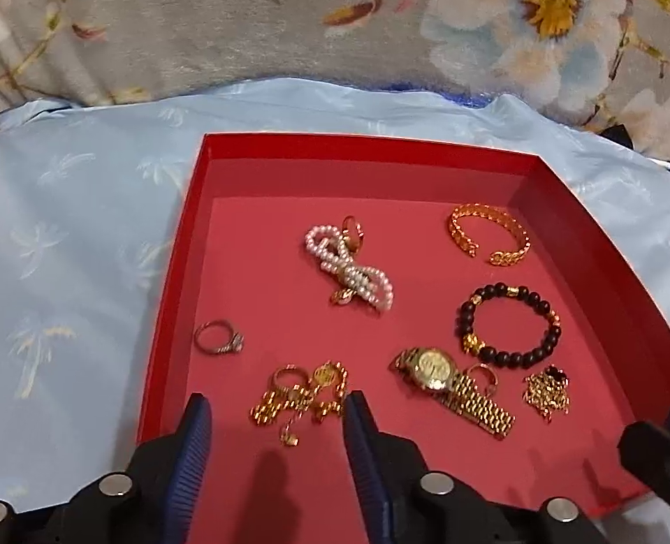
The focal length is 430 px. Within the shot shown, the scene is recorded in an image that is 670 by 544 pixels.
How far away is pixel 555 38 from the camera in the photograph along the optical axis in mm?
352

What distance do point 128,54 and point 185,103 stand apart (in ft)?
0.295

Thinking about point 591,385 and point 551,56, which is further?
point 551,56

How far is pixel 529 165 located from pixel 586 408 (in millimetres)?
182

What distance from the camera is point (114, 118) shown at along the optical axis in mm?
335

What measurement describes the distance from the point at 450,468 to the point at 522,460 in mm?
38

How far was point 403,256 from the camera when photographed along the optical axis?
26.0cm

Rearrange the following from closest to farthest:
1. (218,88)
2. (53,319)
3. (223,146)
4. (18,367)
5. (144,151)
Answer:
1. (18,367)
2. (53,319)
3. (223,146)
4. (144,151)
5. (218,88)

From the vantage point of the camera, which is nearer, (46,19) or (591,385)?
(591,385)

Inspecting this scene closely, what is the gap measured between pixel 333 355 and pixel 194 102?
28.8 cm

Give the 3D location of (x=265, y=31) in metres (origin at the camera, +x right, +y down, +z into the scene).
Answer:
(-0.059, -0.232, 0.362)

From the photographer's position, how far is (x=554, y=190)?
274 mm

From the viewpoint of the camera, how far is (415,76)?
1.330 feet

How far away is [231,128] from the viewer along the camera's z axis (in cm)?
33.1

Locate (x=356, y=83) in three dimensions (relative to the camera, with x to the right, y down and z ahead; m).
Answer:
(0.027, -0.193, 0.413)

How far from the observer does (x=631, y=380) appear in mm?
196

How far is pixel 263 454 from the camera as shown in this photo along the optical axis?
0.525ft

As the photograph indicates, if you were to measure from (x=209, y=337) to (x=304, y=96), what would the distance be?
0.271 m

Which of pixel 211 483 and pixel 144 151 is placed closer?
pixel 211 483

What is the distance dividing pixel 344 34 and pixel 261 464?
37.2cm

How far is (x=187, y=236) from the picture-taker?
0.195 m

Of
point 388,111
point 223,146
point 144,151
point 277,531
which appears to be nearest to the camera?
point 277,531

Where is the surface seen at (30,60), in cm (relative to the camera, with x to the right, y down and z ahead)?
(-32.0, -23.9, 33.9)
